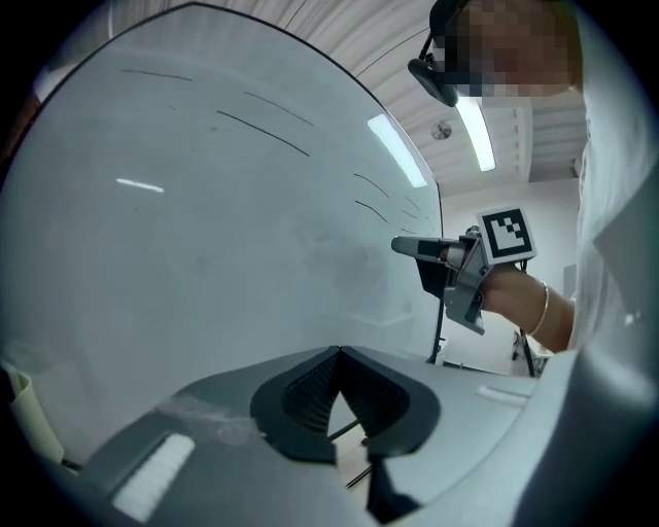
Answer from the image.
Between point (369, 336) and point (204, 171), the one that comes first in depth is point (204, 171).
The camera sees point (246, 218) at a depth of 15.1 centimetres.
distance from point (385, 213) to point (204, 171) is roughly 32.4 centimetres
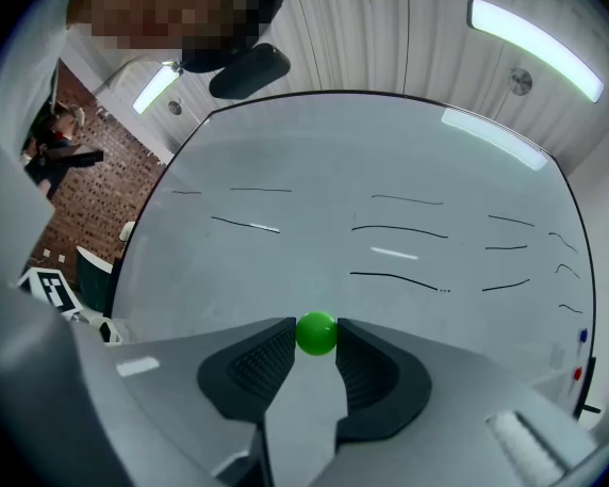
Between point (375, 178) and point (428, 335), the one that comes first in depth is point (428, 335).
The camera sees point (351, 193) at a depth of 20.2 centimetres.
distance from point (187, 234) to point (351, 193) is roughly 27.6 centimetres
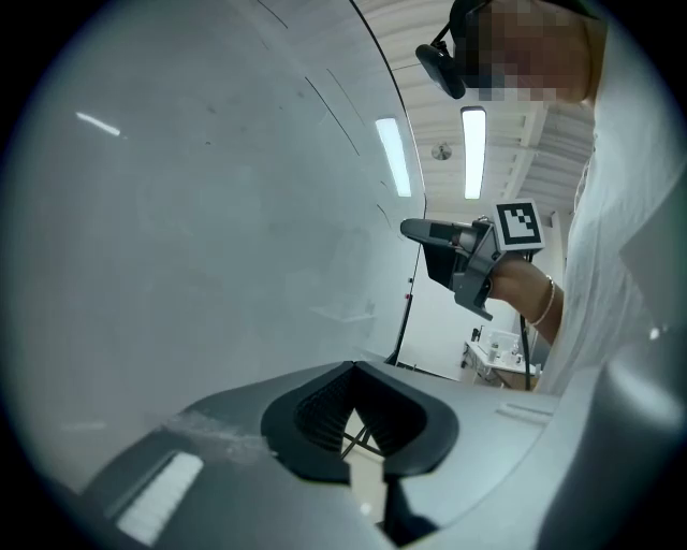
Between point (311, 208) and point (432, 168), the one that comes first in depth is point (311, 208).
The camera sees point (433, 211) at a depth of 226.6 centimetres.
distance from point (268, 204) to point (453, 344) is roughly 254.7 centimetres
